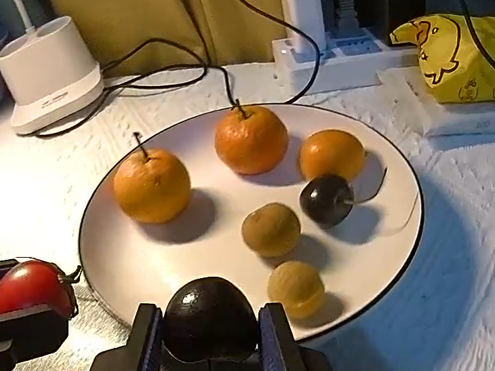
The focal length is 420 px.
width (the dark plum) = 2.7 cm
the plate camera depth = 19.5 cm
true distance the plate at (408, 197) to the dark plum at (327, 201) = 4.3 cm
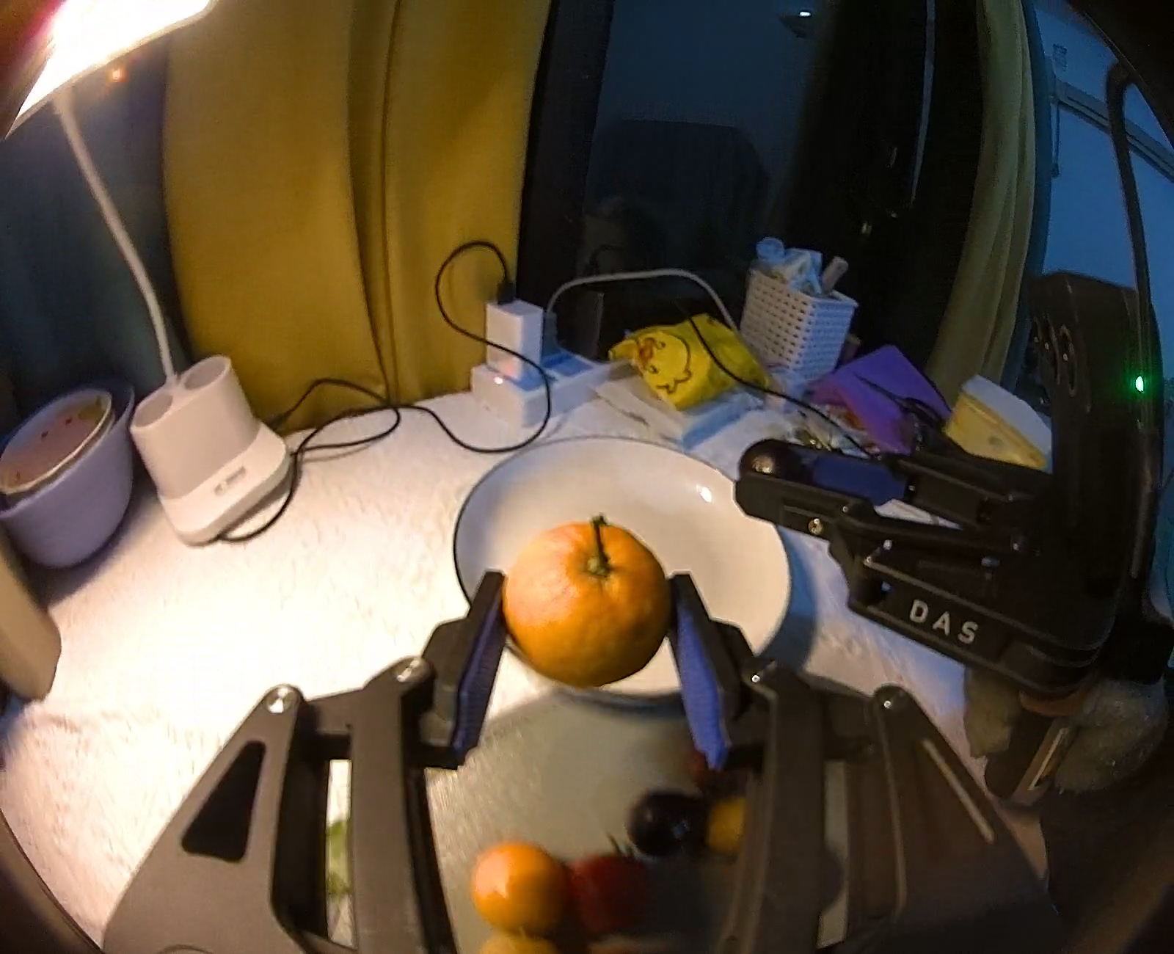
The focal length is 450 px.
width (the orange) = 3.9 cm
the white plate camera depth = 28.9 cm
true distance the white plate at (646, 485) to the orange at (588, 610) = 20.3 cm
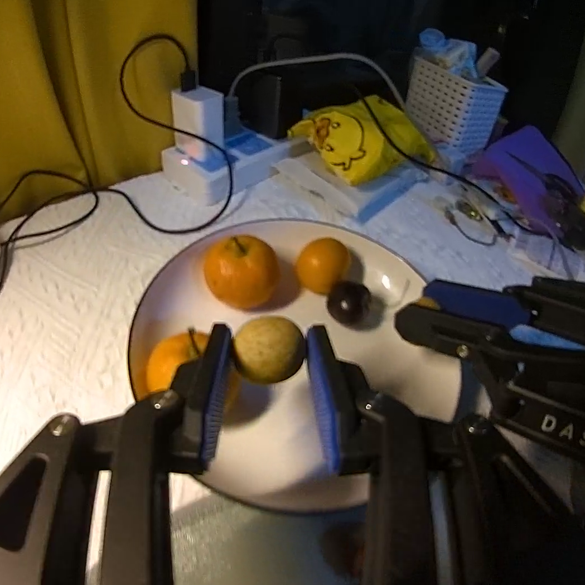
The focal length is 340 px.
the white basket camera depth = 32.4 cm
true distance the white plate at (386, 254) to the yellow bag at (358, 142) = 10.9 cm
